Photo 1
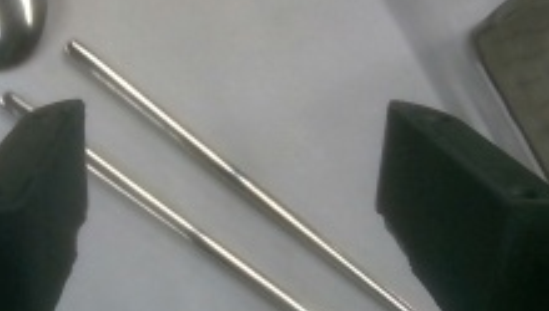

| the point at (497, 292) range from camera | 7.8 cm |
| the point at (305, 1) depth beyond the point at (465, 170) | 13.9 cm |
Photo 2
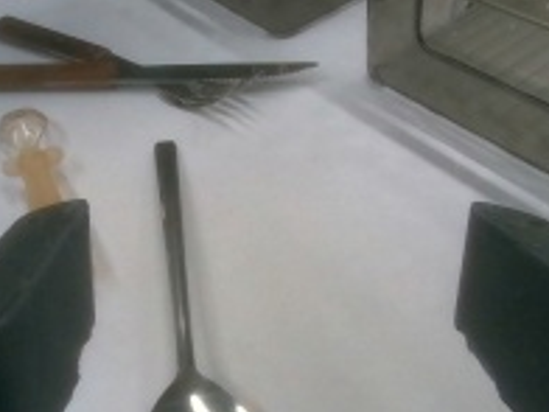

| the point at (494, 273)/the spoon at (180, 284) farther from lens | the spoon at (180, 284) |
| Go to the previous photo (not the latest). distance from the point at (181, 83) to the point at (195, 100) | 0.9 cm |
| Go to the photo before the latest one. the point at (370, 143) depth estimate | 21.1 cm |
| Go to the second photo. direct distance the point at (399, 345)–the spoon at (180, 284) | 7.8 cm |
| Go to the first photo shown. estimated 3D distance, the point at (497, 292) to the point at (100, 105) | 14.8 cm |
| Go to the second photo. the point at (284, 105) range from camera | 29.7 cm |
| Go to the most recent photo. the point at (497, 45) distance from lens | 30.7 cm |
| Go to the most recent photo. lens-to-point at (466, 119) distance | 26.5 cm |
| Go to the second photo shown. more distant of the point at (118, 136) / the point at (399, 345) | the point at (118, 136) |
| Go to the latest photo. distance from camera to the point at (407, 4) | 25.5 cm |
